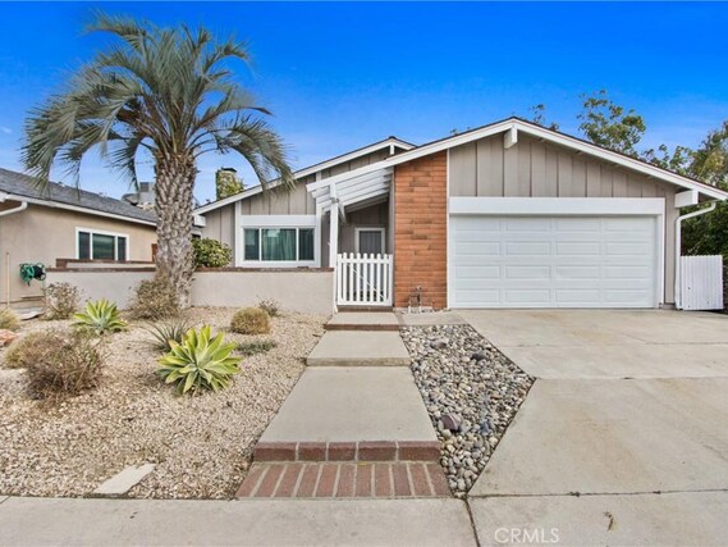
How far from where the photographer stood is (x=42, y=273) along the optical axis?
36.5 ft

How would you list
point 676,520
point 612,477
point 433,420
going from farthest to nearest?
point 433,420 > point 612,477 > point 676,520

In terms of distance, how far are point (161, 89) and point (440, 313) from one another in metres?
6.82

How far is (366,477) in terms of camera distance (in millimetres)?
2599

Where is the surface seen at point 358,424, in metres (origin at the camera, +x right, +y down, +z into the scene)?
(-0.04, 1.23, 3.18)

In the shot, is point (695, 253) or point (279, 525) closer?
point (279, 525)

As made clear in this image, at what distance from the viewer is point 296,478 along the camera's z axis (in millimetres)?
2597

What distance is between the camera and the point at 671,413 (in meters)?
3.45

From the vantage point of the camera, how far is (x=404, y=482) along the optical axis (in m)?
2.53

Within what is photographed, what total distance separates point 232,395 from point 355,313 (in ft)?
16.0

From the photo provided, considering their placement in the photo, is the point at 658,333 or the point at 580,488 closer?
the point at 580,488

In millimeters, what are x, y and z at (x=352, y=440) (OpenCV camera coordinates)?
(-83, 1236, 2903)

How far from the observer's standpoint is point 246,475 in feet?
8.62

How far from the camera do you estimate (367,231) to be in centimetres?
1233

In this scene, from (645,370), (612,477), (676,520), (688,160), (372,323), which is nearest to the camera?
(676,520)

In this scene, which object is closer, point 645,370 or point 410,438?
point 410,438

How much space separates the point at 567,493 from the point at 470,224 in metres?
7.33

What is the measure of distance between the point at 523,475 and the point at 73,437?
3.36 meters

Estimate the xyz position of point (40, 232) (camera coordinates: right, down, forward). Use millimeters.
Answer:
(-9196, -1166, 11433)

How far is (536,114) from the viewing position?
75.3ft

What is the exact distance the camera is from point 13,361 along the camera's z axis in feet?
14.2

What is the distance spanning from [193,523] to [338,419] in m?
1.33

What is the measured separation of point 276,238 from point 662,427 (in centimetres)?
1072
